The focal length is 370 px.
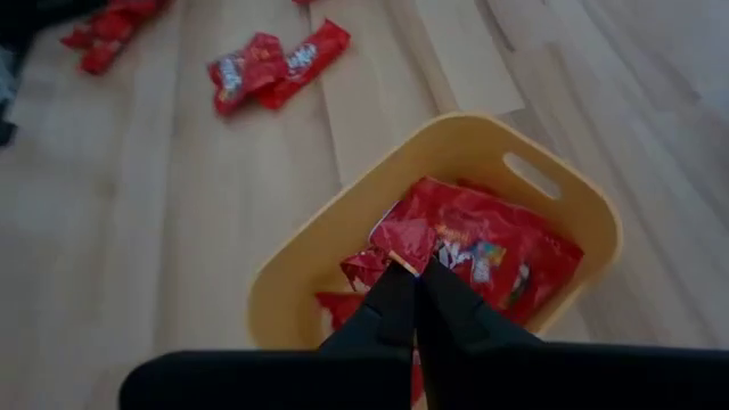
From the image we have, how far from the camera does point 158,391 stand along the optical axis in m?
0.038

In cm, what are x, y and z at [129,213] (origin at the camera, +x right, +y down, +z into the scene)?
(-18.5, 0.4, 28.5)

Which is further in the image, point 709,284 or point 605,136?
point 605,136

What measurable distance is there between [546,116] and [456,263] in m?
0.129

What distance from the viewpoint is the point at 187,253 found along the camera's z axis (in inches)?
10.15

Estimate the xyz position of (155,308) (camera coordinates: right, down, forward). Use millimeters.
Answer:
(-141, 66, 244)

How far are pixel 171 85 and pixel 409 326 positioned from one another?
0.361 metres

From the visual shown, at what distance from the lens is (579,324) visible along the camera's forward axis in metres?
0.187

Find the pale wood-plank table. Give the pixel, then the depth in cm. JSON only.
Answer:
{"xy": [149, 228], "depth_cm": 27.5}

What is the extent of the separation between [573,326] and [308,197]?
0.174 m

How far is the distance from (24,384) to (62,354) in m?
0.028

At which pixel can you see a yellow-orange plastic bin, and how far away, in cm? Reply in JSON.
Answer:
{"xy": [295, 268], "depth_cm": 18.8}

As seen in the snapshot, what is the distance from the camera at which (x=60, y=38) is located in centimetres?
42.7

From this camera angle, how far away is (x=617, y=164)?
218 mm

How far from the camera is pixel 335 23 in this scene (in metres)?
0.330

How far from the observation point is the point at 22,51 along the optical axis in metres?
0.430

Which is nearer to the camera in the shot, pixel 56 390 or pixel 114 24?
pixel 56 390

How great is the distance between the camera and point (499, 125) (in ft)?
0.588

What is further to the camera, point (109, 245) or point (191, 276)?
point (109, 245)
